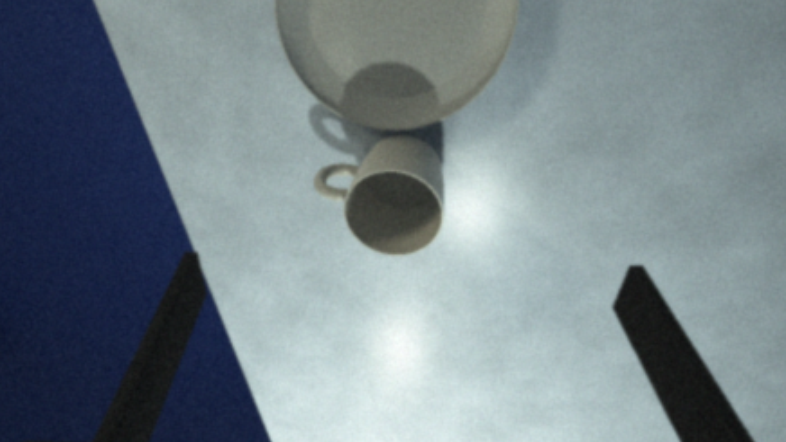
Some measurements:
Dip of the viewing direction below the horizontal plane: 57°
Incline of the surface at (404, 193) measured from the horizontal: 0°
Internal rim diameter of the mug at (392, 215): 7.2cm
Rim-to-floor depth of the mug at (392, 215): 6.4cm
